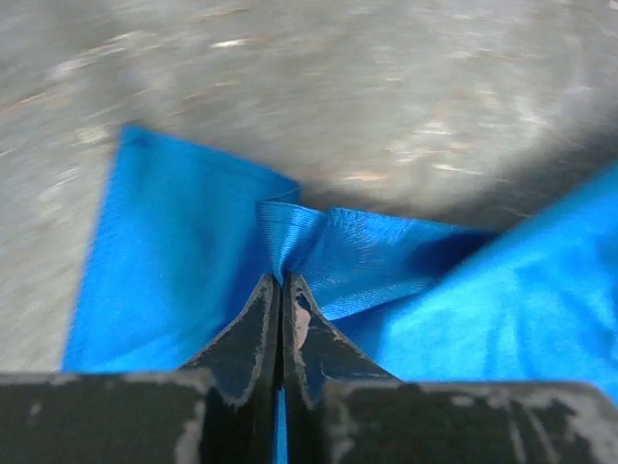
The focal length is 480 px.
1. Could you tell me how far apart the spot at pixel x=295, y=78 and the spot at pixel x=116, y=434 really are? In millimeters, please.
167 millimetres
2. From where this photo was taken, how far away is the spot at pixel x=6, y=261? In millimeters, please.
179 millimetres
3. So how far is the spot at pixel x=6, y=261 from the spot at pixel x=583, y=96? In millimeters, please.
242 millimetres
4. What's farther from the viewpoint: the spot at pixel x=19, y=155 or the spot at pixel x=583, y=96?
the spot at pixel x=583, y=96
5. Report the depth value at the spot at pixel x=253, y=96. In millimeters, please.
181 millimetres
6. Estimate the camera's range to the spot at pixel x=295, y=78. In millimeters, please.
182 millimetres
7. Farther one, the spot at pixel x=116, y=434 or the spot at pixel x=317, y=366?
the spot at pixel x=317, y=366
